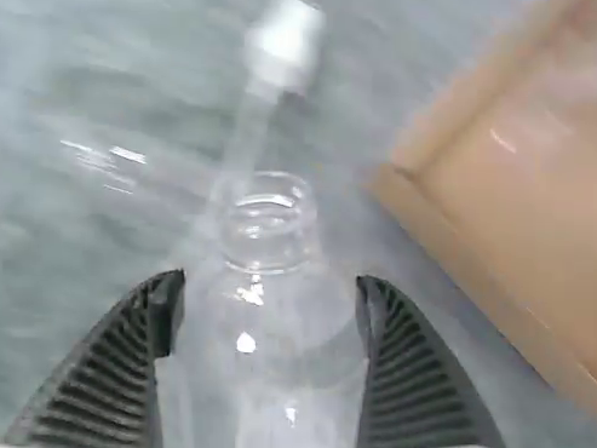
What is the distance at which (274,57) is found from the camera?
269 mm

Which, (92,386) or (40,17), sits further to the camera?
(40,17)

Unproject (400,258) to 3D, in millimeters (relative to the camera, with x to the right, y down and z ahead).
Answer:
(51, 17, 273)

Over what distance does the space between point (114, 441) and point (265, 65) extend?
0.214m

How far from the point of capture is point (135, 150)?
0.839ft

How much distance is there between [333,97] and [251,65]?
44mm

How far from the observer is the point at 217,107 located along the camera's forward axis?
26.3 centimetres

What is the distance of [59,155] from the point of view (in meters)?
0.251

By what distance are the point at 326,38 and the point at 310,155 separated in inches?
2.45

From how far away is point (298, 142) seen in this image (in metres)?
0.269

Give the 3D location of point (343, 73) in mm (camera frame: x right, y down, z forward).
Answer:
(23, -77, 277)

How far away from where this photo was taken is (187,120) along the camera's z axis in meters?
0.260

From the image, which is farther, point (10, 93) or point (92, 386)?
point (10, 93)

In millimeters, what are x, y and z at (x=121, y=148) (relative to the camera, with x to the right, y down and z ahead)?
(-83, -36, 255)

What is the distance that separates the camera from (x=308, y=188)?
268mm

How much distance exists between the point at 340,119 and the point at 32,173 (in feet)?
0.487

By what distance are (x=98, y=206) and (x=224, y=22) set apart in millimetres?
108

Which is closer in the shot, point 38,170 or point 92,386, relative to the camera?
point 92,386

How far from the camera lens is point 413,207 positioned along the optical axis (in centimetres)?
26.9

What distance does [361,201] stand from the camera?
0.272 metres

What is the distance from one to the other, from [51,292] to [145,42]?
12.4 centimetres
